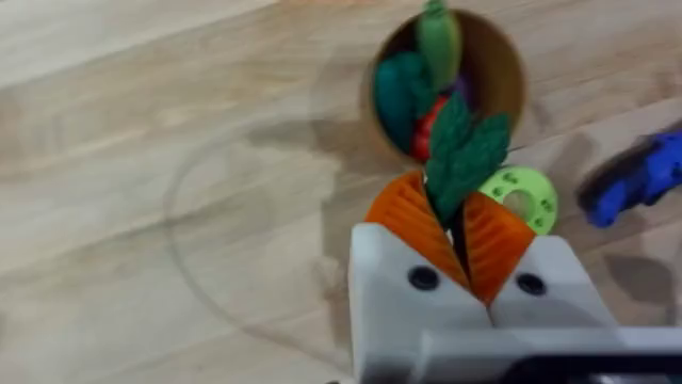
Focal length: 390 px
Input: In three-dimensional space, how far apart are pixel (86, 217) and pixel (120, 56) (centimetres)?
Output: About 18.8 cm, straight-line.
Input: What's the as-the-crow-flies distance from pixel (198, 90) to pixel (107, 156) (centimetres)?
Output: The distance is about 12.5 cm.
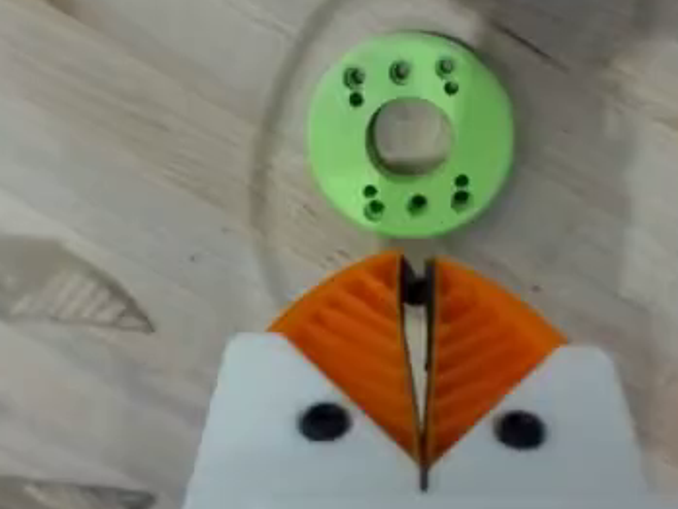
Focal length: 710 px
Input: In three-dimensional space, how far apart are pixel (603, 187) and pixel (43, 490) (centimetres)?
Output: About 33.4 cm, straight-line.
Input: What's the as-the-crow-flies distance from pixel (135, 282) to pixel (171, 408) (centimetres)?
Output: The distance is about 7.1 cm.
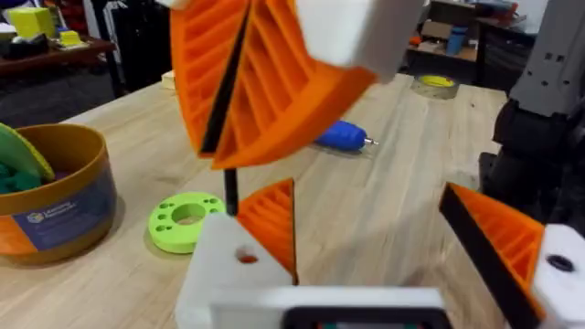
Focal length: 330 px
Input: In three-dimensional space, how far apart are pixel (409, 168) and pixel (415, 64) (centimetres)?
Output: About 212.8 cm, straight-line.
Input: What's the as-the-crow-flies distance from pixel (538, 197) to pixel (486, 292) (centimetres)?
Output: The distance is about 16.1 cm.
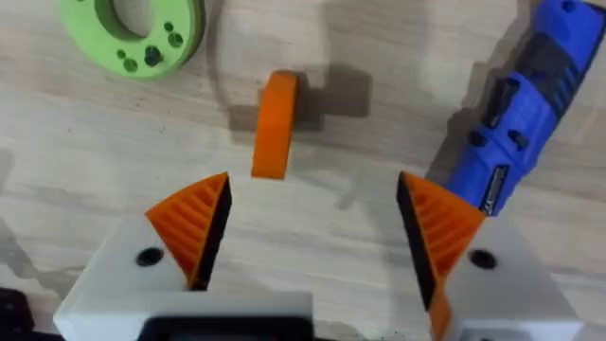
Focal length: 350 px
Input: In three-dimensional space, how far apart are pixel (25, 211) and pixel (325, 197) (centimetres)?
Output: About 28.5 cm, straight-line.
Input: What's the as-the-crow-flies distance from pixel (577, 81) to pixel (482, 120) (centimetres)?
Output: The distance is about 5.8 cm.
